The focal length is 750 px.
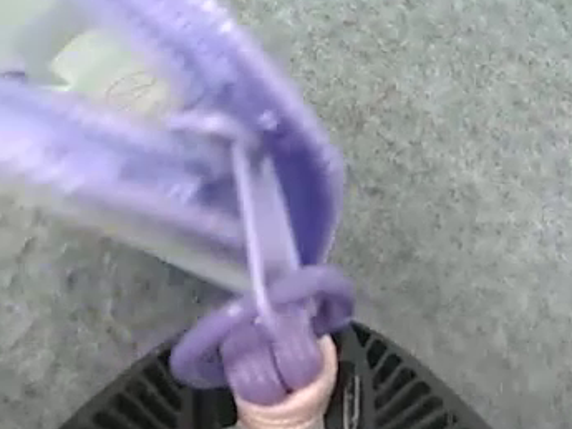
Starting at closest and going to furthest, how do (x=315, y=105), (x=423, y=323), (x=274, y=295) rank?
(x=274, y=295)
(x=423, y=323)
(x=315, y=105)

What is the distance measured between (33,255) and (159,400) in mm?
187

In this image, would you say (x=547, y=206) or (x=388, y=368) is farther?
(x=547, y=206)

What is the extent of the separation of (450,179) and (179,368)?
22.8 cm

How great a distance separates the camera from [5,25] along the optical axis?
312 mm

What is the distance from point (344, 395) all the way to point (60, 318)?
17.7cm

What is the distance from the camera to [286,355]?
110mm

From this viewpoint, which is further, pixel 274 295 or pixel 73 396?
pixel 73 396

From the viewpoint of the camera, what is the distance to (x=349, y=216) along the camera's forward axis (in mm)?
304

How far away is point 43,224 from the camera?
283mm

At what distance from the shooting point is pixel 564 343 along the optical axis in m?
0.30

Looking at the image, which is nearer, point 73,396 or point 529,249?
point 73,396

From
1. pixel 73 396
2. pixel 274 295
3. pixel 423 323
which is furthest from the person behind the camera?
pixel 423 323

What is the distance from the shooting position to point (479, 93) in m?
0.34

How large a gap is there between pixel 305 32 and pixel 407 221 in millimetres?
98

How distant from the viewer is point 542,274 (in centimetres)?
30.8

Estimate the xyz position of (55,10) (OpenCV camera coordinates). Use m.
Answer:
(-0.096, -0.085, 0.319)

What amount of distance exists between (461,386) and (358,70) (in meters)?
0.14

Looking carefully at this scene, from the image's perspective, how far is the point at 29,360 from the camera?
10.40 inches

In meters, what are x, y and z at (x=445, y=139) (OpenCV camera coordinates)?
(0.070, -0.033, 0.326)

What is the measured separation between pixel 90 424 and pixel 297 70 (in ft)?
0.82

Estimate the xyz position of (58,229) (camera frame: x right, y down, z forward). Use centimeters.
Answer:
(-8.4, 0.6, 28.3)

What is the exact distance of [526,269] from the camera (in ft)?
1.01
